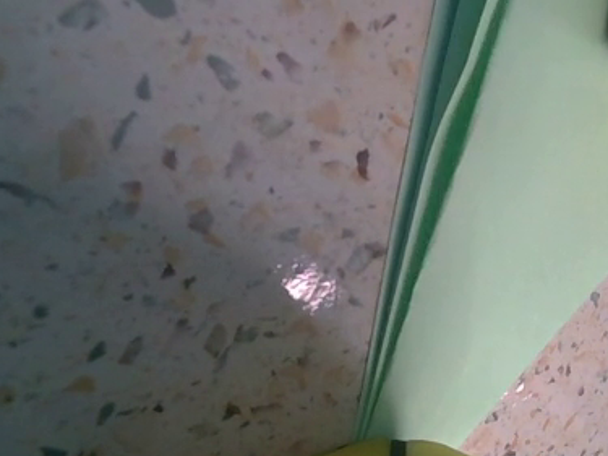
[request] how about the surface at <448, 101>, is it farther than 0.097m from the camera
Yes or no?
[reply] no
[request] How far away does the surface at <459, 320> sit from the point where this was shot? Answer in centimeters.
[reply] 9.2cm
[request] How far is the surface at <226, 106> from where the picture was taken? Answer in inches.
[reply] 2.5in
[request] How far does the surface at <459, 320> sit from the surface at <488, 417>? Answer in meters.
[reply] 0.024m
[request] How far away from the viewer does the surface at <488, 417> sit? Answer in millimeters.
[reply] 104mm
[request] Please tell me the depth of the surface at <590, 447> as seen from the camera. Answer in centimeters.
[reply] 12.9cm
